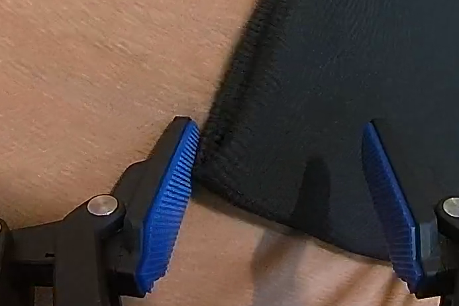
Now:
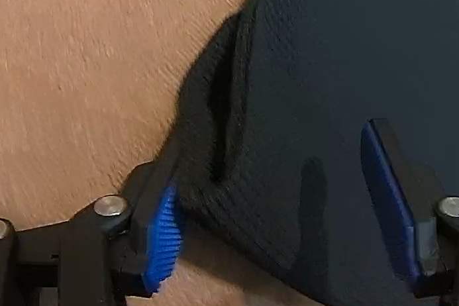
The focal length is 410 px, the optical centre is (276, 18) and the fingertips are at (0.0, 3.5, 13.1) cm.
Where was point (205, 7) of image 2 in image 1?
out of view
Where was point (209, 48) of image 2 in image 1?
[255, 10]
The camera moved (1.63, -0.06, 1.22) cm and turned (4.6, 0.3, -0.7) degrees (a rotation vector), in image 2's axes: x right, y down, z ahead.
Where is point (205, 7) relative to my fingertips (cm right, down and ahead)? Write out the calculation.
Same point in image 1: out of view, so can't triangulate
Estimated depth ≈ 16.0 cm
Right of the camera = (x - centre x) × depth / focal length = (205 - 276) × 16.0 / 410 = -2.8 cm
Down from the camera = (y - centre y) × depth / focal length = (7 - 18) × 16.0 / 410 = -0.4 cm
Offset = (right, down, depth) - fingertips = (-2.8, -0.4, 16.0) - (0.0, 3.5, 13.1) = (-2.8, -3.9, 2.9) cm
Between the fingers? no
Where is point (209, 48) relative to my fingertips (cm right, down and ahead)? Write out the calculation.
Same point in image 1: (255, 10)
Lens distortion: small
Without the rotation = (255, 10) rotated by (-4.6, -0.3, 0.7) degrees = (253, 43)
Disparity in x = 253 - 209 = 44 px
Pixels from centre = 253 - 276 = -23 px
Depth = (focal length × move right - pixels from centre × move ahead) / disparity = (410 × 1.63 - (-23) × 1.22) / 44 = (668.3 - (-28.06)) / 44 = 696.36 / 44 = 15.8 cm
Right of the camera = (x - centre x) × depth / focal length = (209 - 276) × 15.8 / 410 = -2.6 cm
Down from the camera = (y - centre y) × depth / focal length = (48 - 18) × 15.8 / 410 = 1.2 cm
Offset = (right, down, depth) - fingertips = (-2.6, 1.2, 15.8) - (0.0, 3.5, 13.1) = (-2.6, -2.3, 2.7) cm
Between the fingers? no
